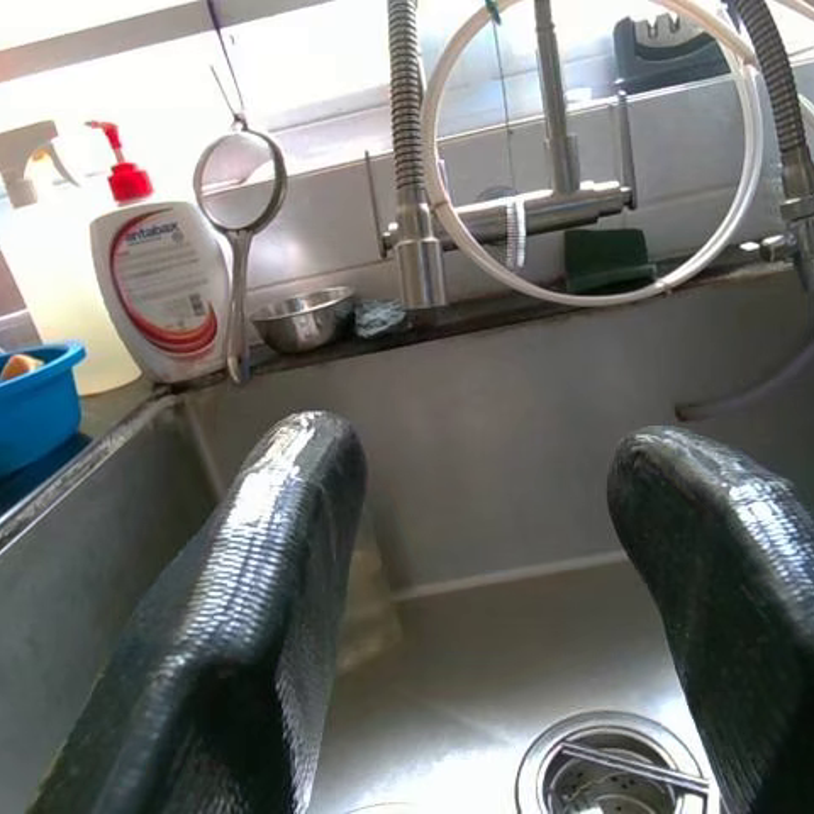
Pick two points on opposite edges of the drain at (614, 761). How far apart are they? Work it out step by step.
True span ~ 10.5 cm
Edges: (521, 761), (697, 761)
Span in the image = 697 - 521 = 176 px
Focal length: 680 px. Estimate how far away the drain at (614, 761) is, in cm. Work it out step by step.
Depth = focal length * true span / span in the image = 680 * 10.5 / 176 = 40.6 cm
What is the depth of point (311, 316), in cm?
51.2
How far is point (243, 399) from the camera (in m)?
0.526
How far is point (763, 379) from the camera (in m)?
0.516
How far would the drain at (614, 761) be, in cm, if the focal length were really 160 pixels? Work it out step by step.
Depth = focal length * true span / span in the image = 160 * 10.5 / 176 = 9.5 cm
